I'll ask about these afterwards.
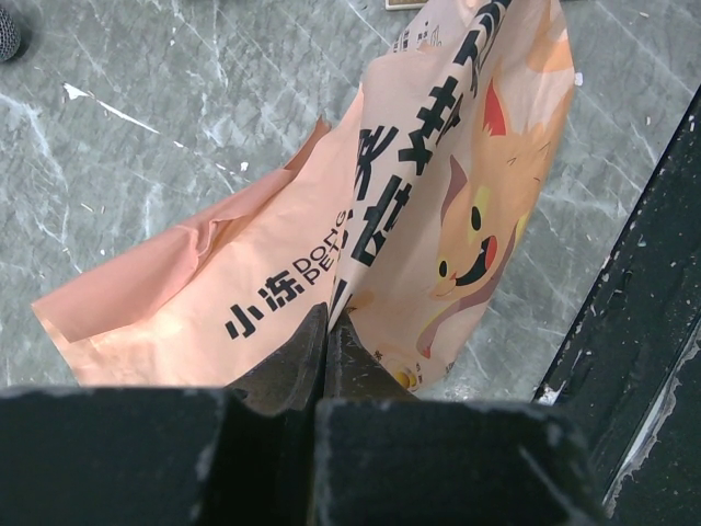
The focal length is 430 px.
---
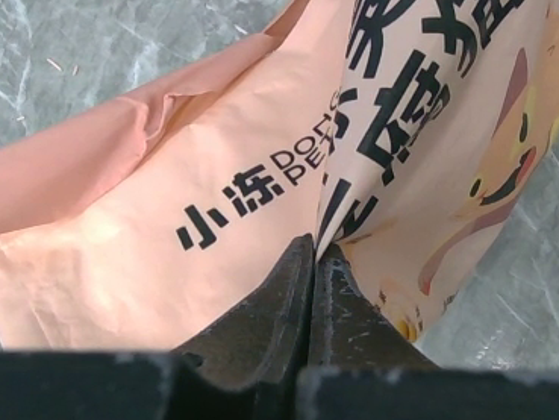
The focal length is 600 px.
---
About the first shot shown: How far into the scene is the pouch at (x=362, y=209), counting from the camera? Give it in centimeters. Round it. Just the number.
12

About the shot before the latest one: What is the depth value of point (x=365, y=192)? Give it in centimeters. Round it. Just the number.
12

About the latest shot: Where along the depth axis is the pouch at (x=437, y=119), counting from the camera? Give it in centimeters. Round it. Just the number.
14

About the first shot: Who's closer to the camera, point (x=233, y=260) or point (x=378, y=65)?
point (x=378, y=65)

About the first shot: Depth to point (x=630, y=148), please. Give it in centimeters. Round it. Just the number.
29

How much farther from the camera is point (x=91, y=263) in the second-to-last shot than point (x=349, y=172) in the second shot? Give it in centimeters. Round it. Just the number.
20

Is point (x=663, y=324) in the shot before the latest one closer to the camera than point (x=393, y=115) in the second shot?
no

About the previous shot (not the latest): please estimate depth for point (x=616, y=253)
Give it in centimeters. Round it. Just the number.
28

